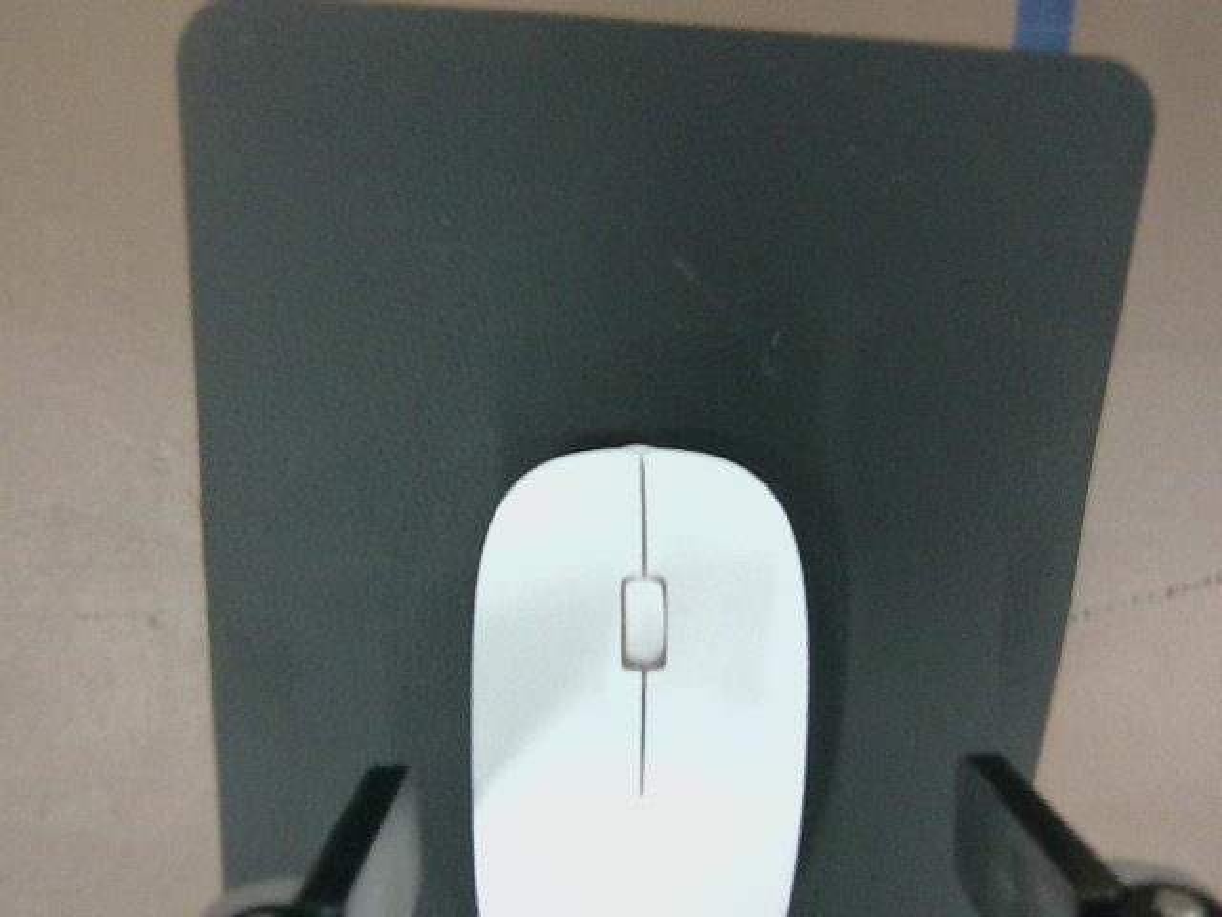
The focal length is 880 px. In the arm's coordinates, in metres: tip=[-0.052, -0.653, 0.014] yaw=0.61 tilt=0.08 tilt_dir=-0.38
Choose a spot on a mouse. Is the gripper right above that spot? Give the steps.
Mouse: pixel (638, 631)
Where the gripper would land: (682, 784)
Offset right in the image ≈ -0.008 m
Offset up in the image ≈ 0.032 m
Image right, in the arm's axes = (cos(yaw), sin(yaw)) = (cos(0.61), sin(0.61)) = (0.820, 0.573)
Image up, in the arm's axes = (-sin(yaw), cos(yaw)) = (-0.573, 0.820)
Move = offset right × image right + offset up × image up = -0.008 × (0.820, 0.573) + 0.032 × (-0.573, 0.820) = (-0.025, 0.022) m
Goal = tip + move = (-0.052, -0.653) + (-0.025, 0.022) = (-0.077, -0.631) m
Distance to move = √((-0.025)² + 0.022²) = 0.033 m
Lined up (within 0.02 m)? 0.033 ≥ 0.02, so no
